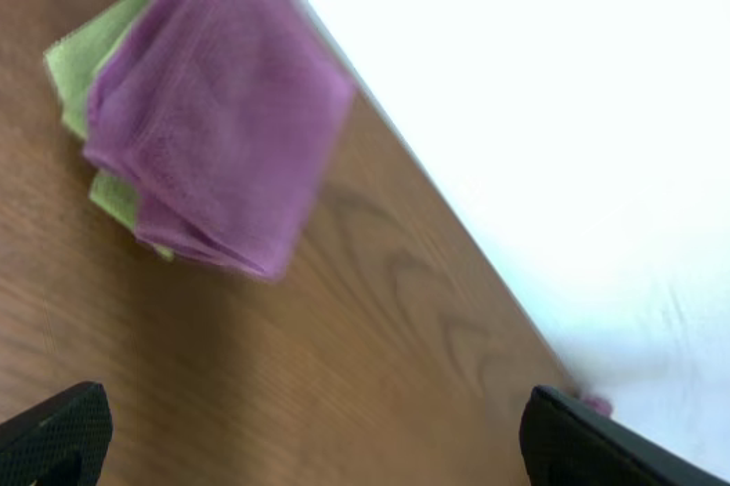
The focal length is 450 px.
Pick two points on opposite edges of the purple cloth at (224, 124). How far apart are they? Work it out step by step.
Physical size ≈ 13.4 cm
Endpoints: (98, 76), (325, 162)
Size in the image = sqrt((325 - 98)^2 + (162 - 76)^2) = 243 px
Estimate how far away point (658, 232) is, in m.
0.413
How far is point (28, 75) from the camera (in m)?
0.230
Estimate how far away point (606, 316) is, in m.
0.553
